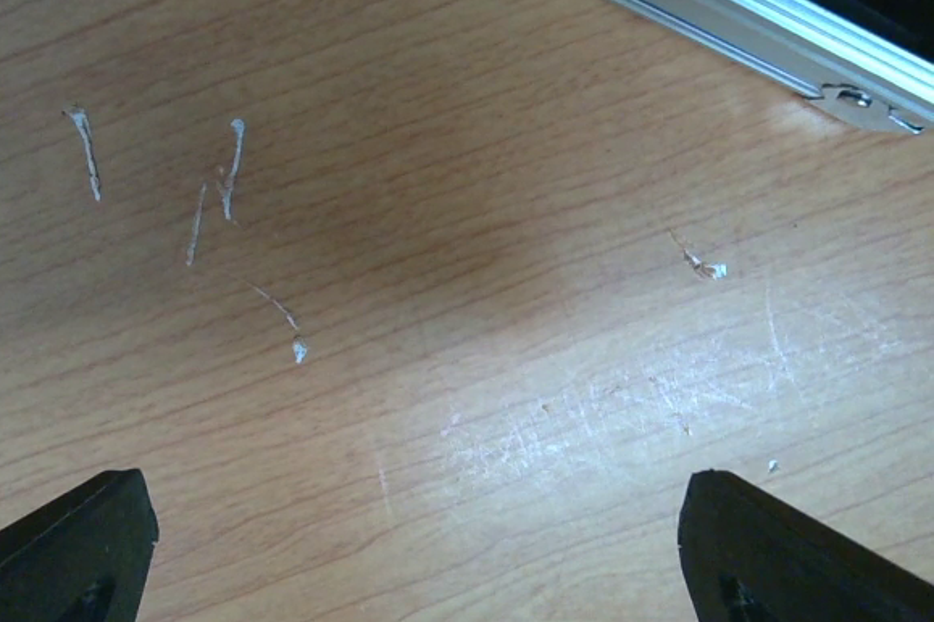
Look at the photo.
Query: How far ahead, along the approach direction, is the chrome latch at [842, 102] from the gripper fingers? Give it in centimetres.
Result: 4.6 cm more.
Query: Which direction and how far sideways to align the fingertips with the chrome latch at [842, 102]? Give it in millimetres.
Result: Just about 78 mm to the right.
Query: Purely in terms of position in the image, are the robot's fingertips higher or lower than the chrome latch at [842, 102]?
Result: In the image, the robot's fingertips appear lower than the chrome latch at [842, 102].
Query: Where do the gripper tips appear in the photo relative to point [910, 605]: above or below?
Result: In the photo, the gripper tips are above point [910, 605].
